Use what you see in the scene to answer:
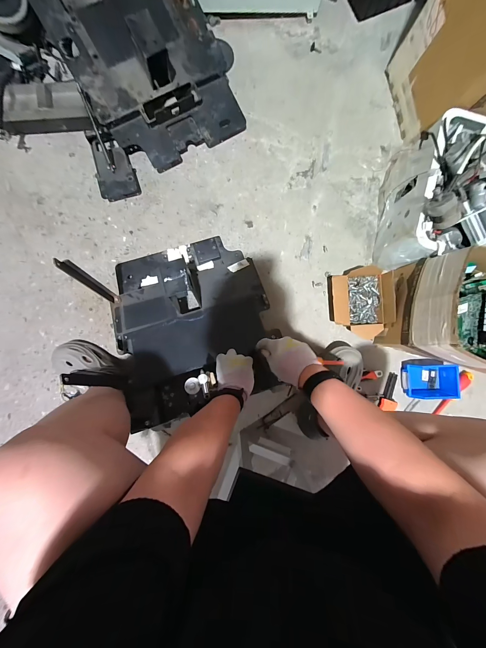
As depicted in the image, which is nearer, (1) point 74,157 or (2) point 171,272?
(2) point 171,272

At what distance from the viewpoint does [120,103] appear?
0.728 m

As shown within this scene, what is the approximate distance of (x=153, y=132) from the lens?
2.515 ft

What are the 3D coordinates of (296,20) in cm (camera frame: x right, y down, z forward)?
(18.3, -104.9, 85.4)

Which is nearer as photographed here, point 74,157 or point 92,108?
point 92,108

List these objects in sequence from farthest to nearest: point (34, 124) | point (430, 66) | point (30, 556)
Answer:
point (34, 124) > point (430, 66) > point (30, 556)

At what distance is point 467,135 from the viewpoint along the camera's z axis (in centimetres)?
60.5

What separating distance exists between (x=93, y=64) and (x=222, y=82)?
365 millimetres

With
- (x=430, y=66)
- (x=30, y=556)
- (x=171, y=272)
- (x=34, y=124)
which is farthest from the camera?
(x=34, y=124)

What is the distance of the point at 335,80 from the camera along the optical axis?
0.859 metres

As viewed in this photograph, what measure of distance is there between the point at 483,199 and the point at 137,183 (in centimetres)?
97.8

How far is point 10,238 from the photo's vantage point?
0.809m

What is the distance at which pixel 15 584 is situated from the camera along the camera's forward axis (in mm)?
228

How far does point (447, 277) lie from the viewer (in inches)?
23.00

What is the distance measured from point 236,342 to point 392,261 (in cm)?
54.9

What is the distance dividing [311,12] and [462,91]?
58.1 cm

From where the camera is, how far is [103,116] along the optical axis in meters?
0.716

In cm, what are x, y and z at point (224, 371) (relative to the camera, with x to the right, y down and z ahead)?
(-4.4, 11.1, 57.7)

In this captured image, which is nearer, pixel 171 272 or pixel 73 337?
pixel 171 272

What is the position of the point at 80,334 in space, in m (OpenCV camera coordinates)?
(-0.496, 0.032, 0.758)

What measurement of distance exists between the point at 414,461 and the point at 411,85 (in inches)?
41.96

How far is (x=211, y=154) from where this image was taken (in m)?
0.831

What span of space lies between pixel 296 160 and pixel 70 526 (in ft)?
3.367
